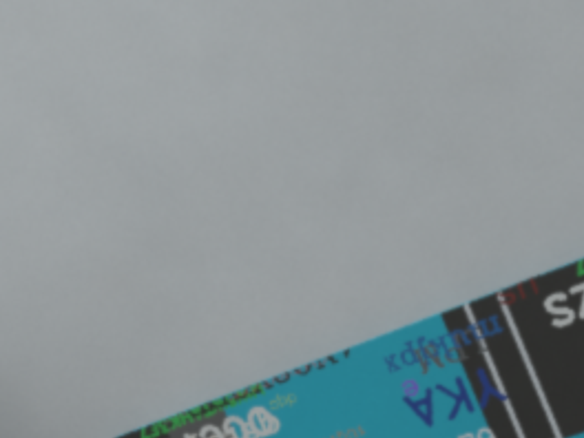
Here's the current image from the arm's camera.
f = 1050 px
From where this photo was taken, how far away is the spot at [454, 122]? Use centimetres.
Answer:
around 14.8 cm
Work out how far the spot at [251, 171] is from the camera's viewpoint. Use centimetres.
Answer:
around 15.5 cm
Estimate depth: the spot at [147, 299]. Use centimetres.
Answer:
around 16.0 cm
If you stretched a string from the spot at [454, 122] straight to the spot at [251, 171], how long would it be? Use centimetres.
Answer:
around 3.0 cm
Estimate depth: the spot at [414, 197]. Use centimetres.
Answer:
around 15.1 cm
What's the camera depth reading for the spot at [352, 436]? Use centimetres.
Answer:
around 15.6 cm
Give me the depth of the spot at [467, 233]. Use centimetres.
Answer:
around 15.0 cm
